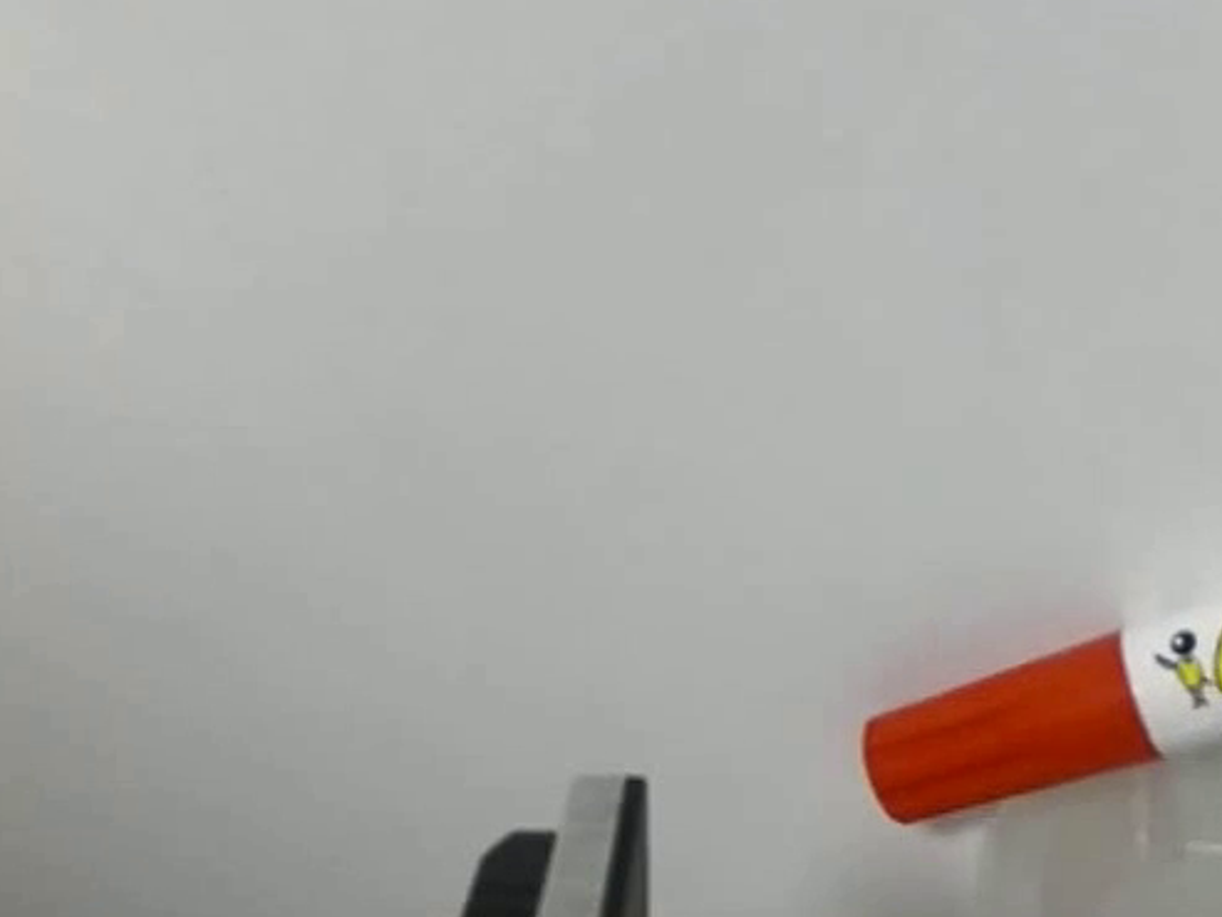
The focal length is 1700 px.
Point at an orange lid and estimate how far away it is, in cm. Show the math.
Position in the image: (1034, 724)
Edges: (871, 778), (1129, 696)
Span in the image = sqrt((1129 - 871)^2 + (778 - 696)^2) = 271 px
Real span ≈ 3.6 cm
Distance from the camera = focal length * real span / span in the image = 1700 * 3.6 / 271 = 22.6 cm
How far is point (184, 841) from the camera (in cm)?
26.7
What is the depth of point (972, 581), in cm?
22.2
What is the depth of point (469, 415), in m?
0.212
